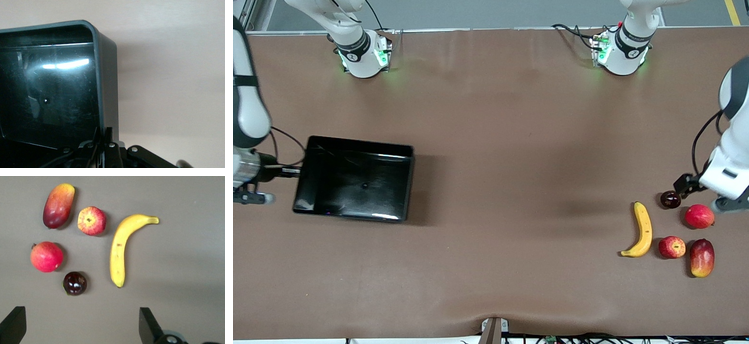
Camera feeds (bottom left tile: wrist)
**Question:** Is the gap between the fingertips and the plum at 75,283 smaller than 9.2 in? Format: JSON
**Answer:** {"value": false}

